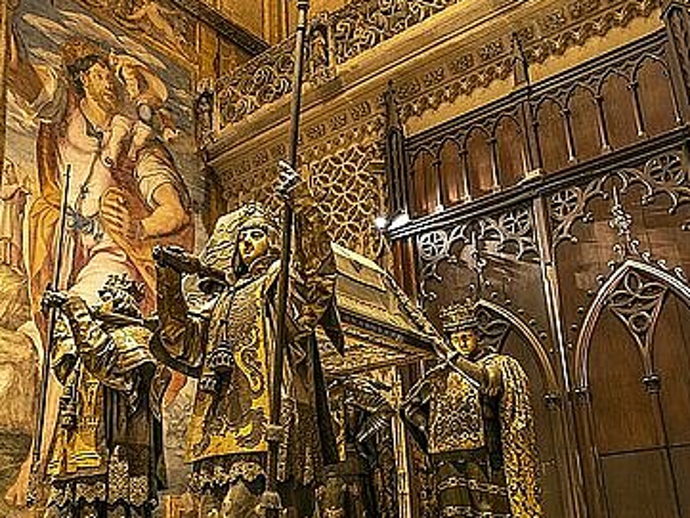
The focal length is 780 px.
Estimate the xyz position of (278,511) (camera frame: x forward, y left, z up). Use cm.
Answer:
(307, 27, -102)

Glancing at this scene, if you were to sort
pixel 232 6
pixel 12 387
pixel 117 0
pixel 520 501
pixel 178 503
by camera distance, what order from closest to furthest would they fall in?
pixel 520 501, pixel 12 387, pixel 178 503, pixel 117 0, pixel 232 6

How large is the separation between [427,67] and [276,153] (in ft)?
8.64

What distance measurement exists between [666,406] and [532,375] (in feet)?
4.27

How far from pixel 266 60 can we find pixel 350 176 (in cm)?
256

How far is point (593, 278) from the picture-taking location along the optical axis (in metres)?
8.03

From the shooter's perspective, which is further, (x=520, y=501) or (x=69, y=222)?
(x=69, y=222)

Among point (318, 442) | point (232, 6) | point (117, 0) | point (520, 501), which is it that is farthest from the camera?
point (232, 6)

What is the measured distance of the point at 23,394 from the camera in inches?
321

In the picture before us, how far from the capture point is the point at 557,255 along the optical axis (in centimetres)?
832

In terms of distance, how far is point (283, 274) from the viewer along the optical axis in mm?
3405

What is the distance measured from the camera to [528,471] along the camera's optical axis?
5.74 metres

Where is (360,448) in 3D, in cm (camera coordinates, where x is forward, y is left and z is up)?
(578, -11, -141)

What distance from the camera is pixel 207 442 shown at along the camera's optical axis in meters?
3.48

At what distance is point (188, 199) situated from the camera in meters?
11.6

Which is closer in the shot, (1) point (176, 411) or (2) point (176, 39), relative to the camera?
(1) point (176, 411)

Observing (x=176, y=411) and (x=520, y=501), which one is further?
(x=176, y=411)

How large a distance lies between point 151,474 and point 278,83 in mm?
8024

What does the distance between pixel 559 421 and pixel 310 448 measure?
4.85 meters

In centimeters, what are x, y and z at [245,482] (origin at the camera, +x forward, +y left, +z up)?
(329, 43, -97)

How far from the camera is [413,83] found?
34.5ft

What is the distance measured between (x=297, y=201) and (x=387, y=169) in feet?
21.4

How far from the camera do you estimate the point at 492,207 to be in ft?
29.3
